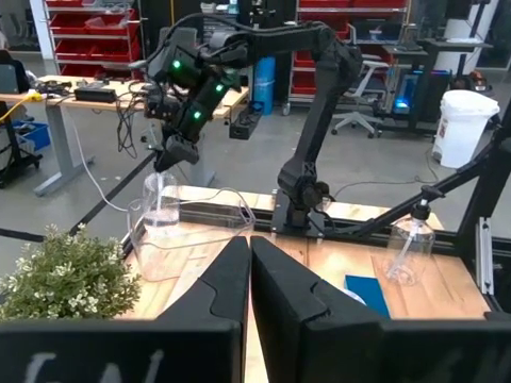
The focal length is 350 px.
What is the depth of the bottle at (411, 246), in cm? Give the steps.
Physical span ≈ 20.5 cm
Edges: (400, 283), (430, 186)
Span in the image = √((430 − 400)² + (283 − 186)²) = 102 px
Depth = focal length × physical span / span in the image = 350 × 20.5 / 102 = 70.3 cm
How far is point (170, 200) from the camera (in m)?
0.677
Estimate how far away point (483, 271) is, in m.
0.680
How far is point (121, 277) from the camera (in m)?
0.494
